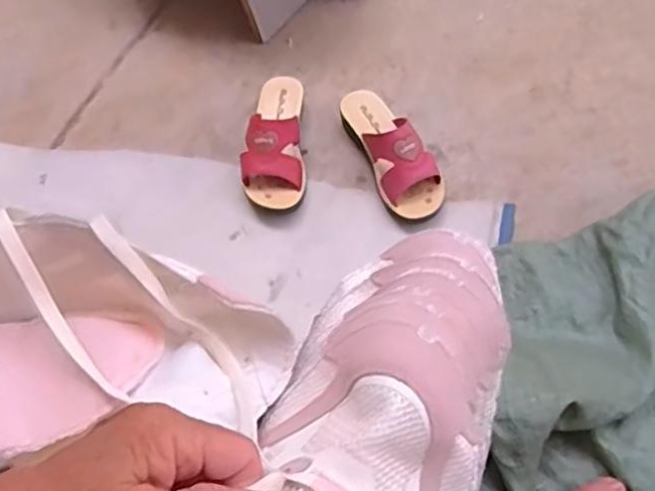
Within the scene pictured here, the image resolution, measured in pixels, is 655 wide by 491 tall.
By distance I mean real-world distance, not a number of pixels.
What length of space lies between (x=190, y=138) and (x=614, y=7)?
70.0 centimetres

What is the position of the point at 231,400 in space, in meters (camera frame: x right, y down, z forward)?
(-0.050, 0.081, 0.347)

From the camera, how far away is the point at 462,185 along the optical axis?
0.910 meters

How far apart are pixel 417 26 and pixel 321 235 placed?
16.18 inches

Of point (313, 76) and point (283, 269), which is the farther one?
point (313, 76)

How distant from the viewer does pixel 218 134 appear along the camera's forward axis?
990 mm

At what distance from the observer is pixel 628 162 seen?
36.23 inches

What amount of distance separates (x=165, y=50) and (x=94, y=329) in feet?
2.663

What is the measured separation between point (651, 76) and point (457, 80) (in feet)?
0.935

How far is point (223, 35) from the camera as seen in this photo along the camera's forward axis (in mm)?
1063

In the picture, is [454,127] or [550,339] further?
[454,127]

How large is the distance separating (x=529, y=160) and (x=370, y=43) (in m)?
0.322

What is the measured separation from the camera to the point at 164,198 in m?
0.944

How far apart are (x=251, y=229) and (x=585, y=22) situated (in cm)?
62.3

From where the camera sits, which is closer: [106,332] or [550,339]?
[106,332]

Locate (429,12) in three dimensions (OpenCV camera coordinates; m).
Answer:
(0.167, -0.382, 1.083)

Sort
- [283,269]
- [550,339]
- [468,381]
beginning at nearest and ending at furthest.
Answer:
[468,381] < [550,339] < [283,269]

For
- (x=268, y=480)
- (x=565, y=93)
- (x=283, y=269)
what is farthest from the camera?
(x=565, y=93)

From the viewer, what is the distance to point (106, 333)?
36.6 cm

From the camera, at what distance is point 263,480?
0.277 metres

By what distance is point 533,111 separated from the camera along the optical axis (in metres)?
0.964

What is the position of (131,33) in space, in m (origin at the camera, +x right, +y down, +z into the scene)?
(-0.326, -0.352, 1.104)

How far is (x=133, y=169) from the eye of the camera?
96.7 cm
